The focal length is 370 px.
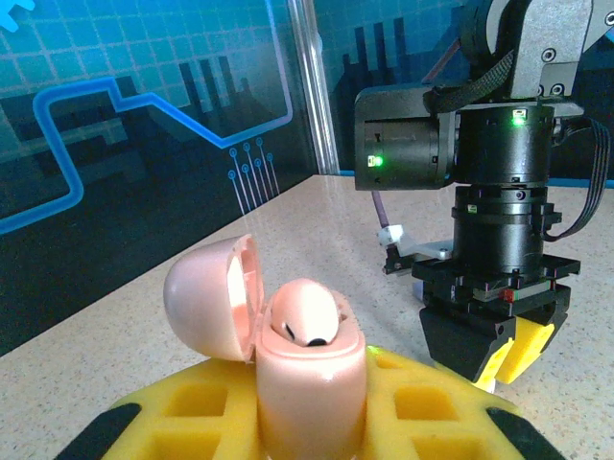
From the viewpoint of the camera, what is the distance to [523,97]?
0.20 m

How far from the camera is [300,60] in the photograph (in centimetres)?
83.2

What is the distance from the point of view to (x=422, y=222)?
0.58m

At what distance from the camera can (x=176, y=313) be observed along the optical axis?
0.213 feet

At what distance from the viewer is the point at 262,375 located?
6.2cm

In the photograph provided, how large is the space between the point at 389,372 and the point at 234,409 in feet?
0.10

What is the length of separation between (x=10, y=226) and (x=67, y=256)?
78mm

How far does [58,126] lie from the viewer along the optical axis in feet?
1.62

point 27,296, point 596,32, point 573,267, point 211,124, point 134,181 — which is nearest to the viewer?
point 596,32

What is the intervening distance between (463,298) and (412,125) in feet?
0.38

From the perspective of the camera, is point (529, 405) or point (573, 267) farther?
point (529, 405)

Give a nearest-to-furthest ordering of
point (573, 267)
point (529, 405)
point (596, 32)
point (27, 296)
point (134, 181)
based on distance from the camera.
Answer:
1. point (596, 32)
2. point (573, 267)
3. point (529, 405)
4. point (27, 296)
5. point (134, 181)

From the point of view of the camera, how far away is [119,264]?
577 mm

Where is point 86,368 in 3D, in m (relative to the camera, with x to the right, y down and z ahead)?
(-0.248, 0.157, 0.417)

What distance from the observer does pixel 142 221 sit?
0.60 meters

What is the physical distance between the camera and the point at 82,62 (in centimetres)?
50.9

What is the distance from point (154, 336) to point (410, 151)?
0.37 meters

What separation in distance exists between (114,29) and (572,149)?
2.439 feet

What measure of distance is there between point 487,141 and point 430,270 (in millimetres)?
90

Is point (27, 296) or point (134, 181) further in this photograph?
point (134, 181)

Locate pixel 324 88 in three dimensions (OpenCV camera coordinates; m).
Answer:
(0.041, -0.322, 0.853)

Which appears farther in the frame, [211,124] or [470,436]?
[211,124]

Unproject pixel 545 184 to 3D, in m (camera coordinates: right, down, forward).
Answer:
(0.150, -0.028, 0.232)
